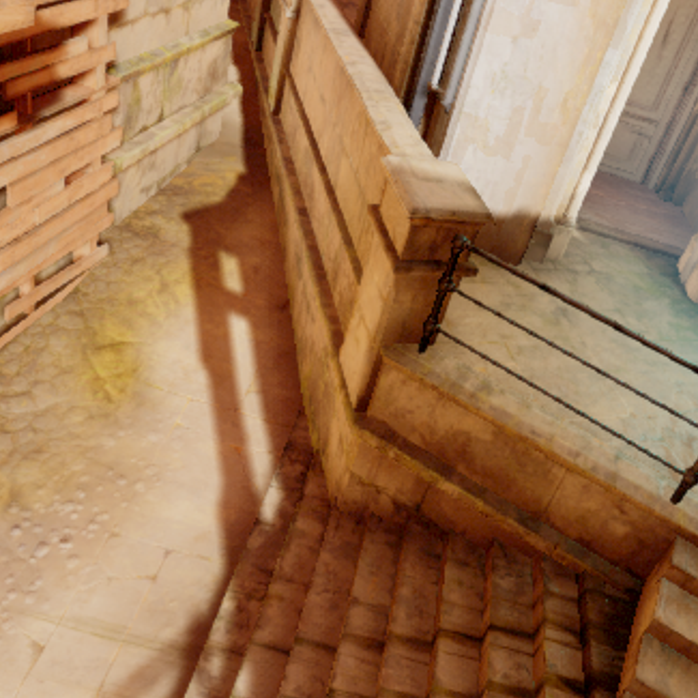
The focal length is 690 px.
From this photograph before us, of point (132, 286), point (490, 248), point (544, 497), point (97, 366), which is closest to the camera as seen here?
point (544, 497)

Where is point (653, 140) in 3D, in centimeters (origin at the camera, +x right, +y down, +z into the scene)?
(382, -259, 786)

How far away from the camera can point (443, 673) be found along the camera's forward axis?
471 centimetres

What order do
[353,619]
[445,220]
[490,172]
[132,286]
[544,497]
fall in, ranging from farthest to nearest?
[132,286] → [490,172] → [353,619] → [544,497] → [445,220]

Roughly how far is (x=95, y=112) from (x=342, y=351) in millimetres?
3322

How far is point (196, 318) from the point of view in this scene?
7.70 metres

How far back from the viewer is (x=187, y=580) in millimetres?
5984

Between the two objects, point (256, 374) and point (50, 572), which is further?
point (256, 374)

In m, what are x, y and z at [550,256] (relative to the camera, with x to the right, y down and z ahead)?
(1.95, -0.90, 6.38)

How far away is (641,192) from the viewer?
8019mm

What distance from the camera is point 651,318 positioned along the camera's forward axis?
597 cm

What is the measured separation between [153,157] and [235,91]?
177cm

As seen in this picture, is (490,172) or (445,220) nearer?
(445,220)

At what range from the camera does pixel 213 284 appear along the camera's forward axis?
8043mm

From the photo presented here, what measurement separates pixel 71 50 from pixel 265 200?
368cm

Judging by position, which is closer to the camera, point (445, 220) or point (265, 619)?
point (445, 220)

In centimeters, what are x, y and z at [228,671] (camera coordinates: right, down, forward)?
(-77, 214, 545)

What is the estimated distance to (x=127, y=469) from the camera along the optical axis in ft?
21.5

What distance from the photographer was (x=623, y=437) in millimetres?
4342

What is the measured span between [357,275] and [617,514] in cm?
256

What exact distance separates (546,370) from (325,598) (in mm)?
2309

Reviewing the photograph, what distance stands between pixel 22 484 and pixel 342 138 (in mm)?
3876

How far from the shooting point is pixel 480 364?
199 inches
